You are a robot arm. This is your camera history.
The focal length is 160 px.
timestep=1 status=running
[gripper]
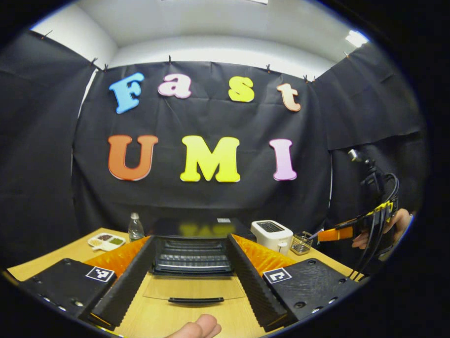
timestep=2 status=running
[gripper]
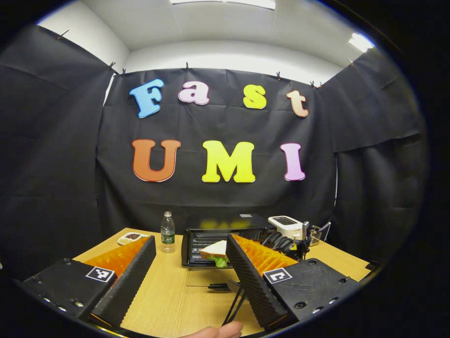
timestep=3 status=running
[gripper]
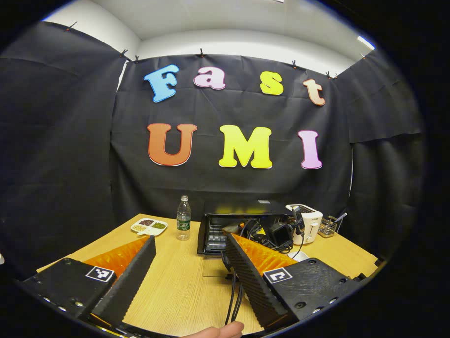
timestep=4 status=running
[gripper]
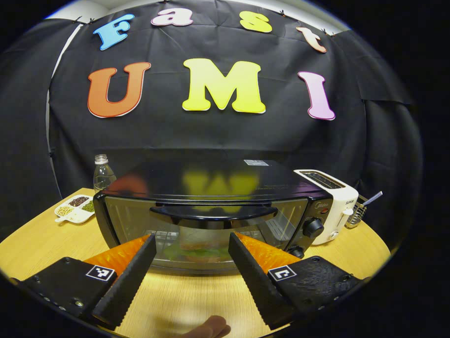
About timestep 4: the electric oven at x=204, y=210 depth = 14cm
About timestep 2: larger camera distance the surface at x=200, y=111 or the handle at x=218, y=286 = The surface at x=200, y=111
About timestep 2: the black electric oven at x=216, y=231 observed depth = 45cm
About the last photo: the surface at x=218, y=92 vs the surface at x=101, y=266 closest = The surface at x=101, y=266
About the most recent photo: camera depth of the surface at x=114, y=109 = 46cm
